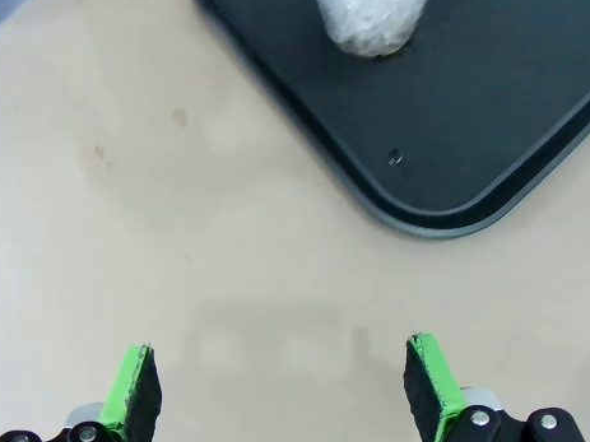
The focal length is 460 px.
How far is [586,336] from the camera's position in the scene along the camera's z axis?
0.230 metres

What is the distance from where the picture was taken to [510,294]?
0.239m

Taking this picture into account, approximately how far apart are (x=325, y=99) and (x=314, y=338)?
0.444ft

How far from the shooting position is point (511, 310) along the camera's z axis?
0.238 metres

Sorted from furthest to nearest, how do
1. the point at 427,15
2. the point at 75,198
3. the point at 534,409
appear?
the point at 75,198 > the point at 427,15 > the point at 534,409

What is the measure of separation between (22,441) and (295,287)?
0.182 meters

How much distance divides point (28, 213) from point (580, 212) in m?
0.357

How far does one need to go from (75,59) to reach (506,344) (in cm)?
33.8

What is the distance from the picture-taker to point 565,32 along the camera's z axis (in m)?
0.246

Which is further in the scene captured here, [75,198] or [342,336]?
[75,198]

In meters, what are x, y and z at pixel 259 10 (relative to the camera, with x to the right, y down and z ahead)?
(-0.023, -0.134, 0.273)

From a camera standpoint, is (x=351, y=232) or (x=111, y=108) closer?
(x=351, y=232)

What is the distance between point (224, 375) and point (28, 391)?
5.89 inches

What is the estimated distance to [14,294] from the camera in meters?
0.279

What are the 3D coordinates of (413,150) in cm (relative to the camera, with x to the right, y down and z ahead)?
(6.6, -3.9, 25.0)

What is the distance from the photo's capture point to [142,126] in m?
0.279

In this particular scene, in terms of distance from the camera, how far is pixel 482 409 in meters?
0.098

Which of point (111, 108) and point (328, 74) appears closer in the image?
point (328, 74)

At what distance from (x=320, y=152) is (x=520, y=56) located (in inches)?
5.48

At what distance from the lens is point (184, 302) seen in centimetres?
26.2

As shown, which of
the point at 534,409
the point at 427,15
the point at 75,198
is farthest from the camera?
the point at 75,198

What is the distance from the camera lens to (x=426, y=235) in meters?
0.240

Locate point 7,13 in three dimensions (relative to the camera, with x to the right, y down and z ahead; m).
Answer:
(-1.106, -0.802, 1.409)
